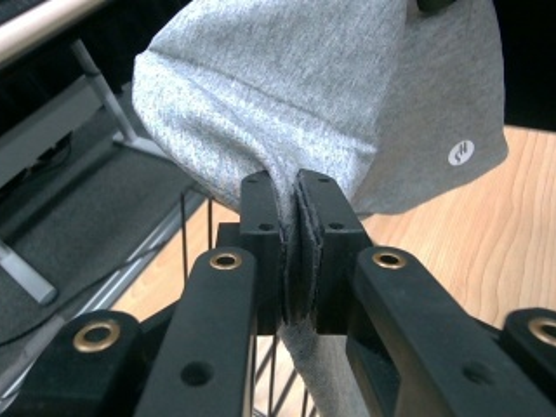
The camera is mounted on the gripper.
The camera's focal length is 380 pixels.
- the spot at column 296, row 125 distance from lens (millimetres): 161
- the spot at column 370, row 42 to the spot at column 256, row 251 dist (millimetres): 122
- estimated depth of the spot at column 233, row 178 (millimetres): 133
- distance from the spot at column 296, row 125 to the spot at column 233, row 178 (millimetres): 44
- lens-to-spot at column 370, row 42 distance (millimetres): 165
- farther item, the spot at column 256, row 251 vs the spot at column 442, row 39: spot at column 442, row 39
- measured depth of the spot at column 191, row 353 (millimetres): 54
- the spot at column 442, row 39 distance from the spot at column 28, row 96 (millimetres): 1854
